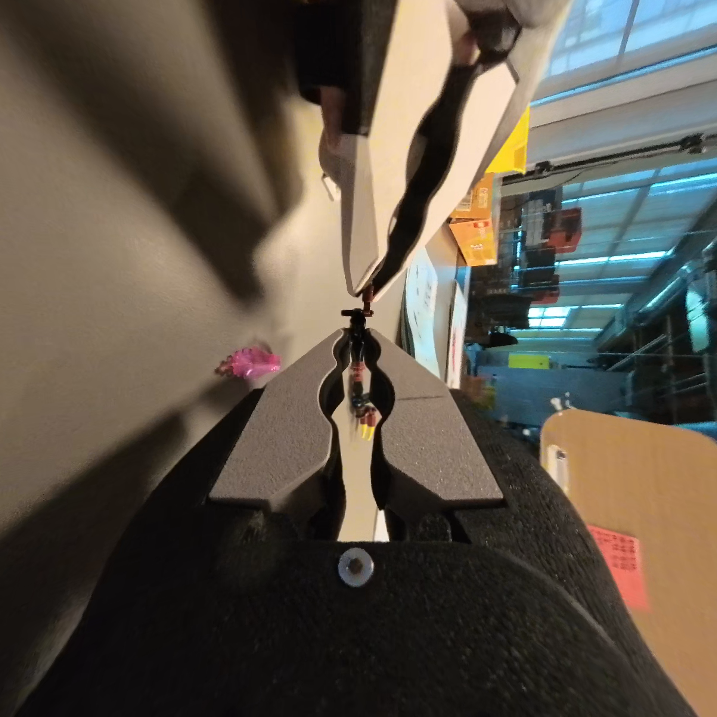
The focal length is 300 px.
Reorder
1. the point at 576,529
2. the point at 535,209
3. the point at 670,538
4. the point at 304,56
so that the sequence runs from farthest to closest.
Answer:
the point at 535,209 > the point at 670,538 > the point at 304,56 > the point at 576,529

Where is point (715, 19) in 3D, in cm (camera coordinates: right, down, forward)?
(250.0, -237.5, 210.8)

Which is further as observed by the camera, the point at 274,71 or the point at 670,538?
the point at 670,538

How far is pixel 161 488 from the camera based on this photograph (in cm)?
6.7

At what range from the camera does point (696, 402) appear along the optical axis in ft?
11.843

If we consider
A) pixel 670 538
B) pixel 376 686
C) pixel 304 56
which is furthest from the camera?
pixel 670 538

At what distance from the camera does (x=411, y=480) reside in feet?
0.222

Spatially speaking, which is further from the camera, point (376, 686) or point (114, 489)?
point (114, 489)

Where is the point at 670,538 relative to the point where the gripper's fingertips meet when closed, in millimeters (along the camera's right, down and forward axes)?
(393, 240, 225)

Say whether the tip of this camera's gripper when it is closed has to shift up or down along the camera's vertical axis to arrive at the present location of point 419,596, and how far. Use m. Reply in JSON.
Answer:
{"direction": "down", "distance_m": 0.050}

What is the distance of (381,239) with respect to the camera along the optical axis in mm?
122

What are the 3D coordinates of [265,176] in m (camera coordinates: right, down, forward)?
(-0.040, -0.079, 0.131)

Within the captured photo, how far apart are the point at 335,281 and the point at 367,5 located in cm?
11.7

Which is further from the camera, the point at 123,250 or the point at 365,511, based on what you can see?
the point at 365,511

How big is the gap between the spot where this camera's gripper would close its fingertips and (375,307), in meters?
0.093

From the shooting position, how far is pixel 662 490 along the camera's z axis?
15.69 inches

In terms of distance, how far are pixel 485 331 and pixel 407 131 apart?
5171 mm

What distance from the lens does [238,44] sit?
115 millimetres

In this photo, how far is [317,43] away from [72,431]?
14.0 cm

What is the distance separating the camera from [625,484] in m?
0.406

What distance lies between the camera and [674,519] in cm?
38.6

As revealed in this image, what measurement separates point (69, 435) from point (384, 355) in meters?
0.092

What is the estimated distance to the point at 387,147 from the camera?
103 mm

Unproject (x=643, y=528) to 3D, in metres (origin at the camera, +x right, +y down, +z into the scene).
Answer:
(0.364, 0.218, 0.385)

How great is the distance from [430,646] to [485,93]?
0.160m

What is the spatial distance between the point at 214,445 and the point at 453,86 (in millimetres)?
146

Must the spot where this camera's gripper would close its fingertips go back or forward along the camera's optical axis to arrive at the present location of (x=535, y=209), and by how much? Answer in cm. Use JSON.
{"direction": "forward", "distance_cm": 318.3}
